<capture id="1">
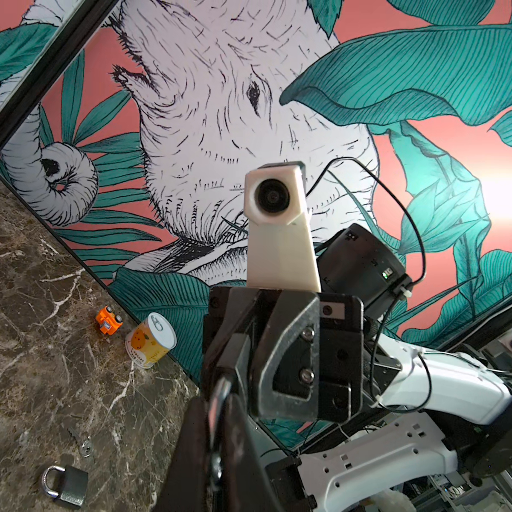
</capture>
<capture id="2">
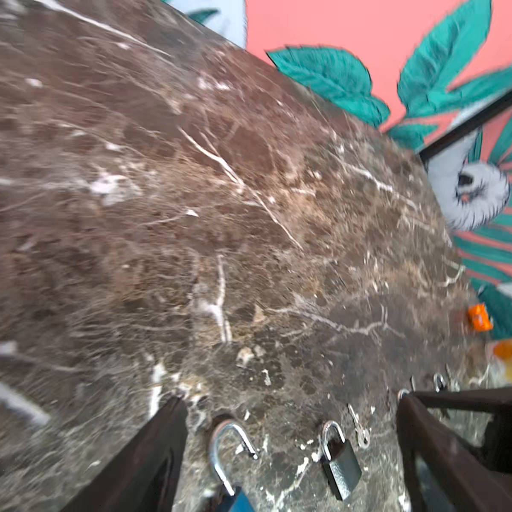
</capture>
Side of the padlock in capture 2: right.
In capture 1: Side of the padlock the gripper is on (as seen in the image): right
